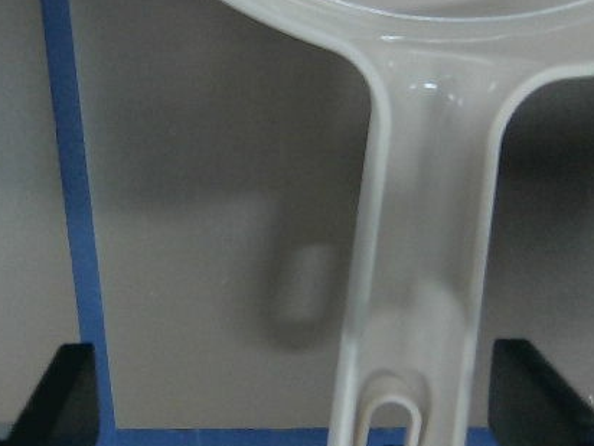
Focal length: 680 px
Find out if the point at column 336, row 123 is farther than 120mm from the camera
yes
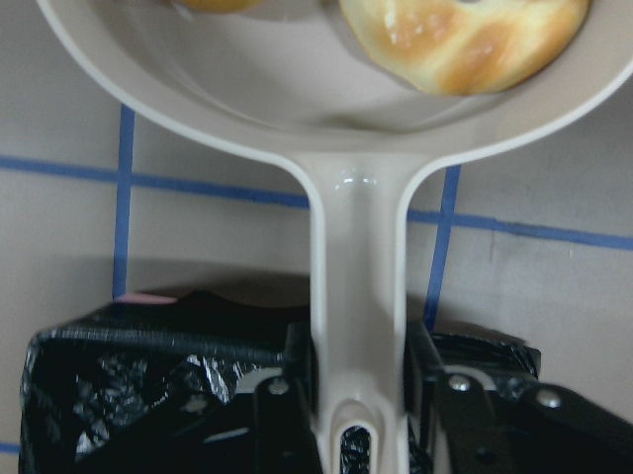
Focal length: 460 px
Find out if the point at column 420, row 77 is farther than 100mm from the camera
yes
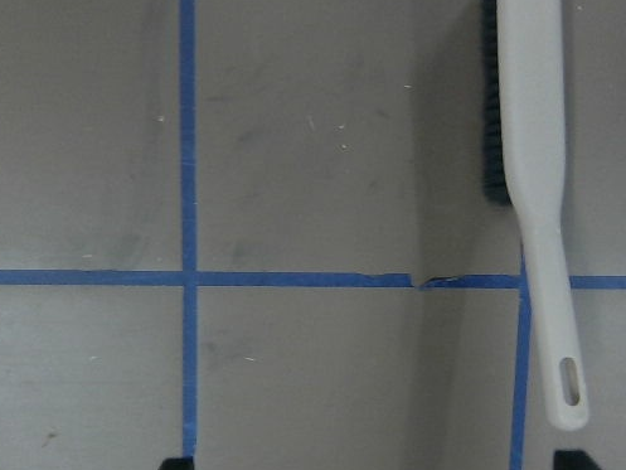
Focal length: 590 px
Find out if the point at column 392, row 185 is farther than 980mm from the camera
no
